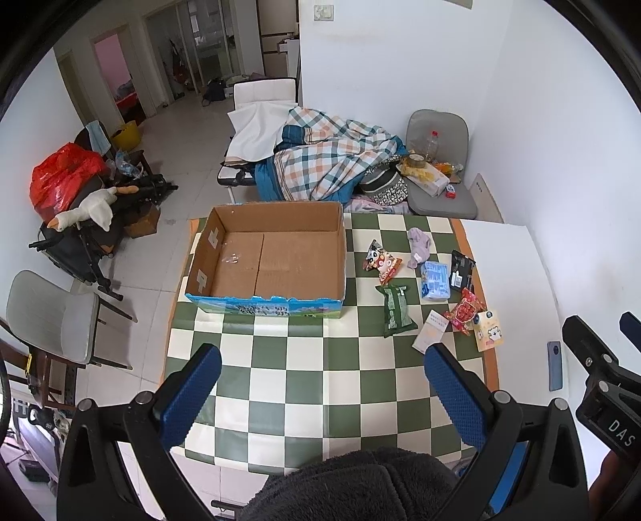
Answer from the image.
Give the depth of the green checkered table near 304,368 relative to the camera. Roughly is fine. -> approx. 50 cm
How far does the camera sit from the purple cloth near 418,244? Roughly is fine. -> approx. 60 cm
Which is closer to where the photo was taken from, the white card near 430,332 or the plaid blanket near 328,160? -> the white card
Compute the depth of the black packet near 461,269 in camera coordinates. Roughly is fine. -> approx. 59 cm
Work out how much farther the grey chair near 454,139 lies from the camera than the blue tissue pack near 436,276 does. Roughly is fine. -> approx. 51 cm
Determine whether the cartoon snack bag near 380,262 is located at a distance greater than 30 cm from the camera. Return a boolean. -> true
Quick sanity check: the spot at 235,209 more than 100 cm out from the camera? Return a boolean. -> false
Determine whether the green pack near 396,310 is located at a distance greater than 21 cm from the camera. Return a boolean. -> true
